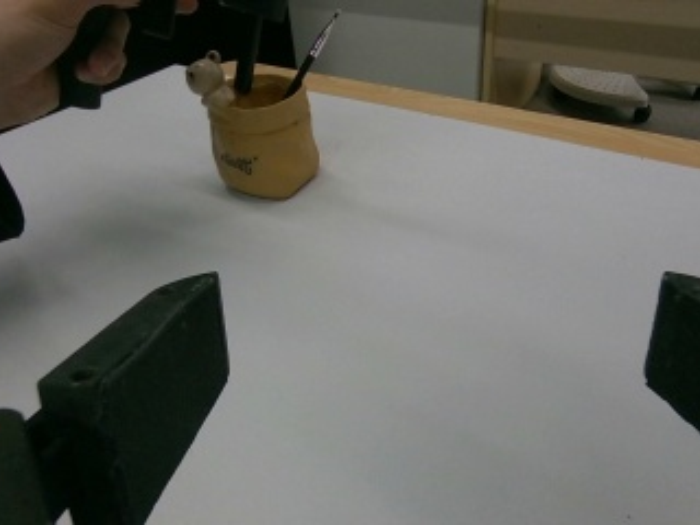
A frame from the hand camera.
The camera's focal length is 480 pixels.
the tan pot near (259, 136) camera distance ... 0.352 metres
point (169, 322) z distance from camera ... 0.077 metres
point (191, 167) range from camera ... 0.447 metres
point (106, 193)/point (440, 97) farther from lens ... point (440, 97)
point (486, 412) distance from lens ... 0.224 metres
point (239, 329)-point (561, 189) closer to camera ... point (239, 329)
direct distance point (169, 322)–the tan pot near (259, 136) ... 0.296 metres
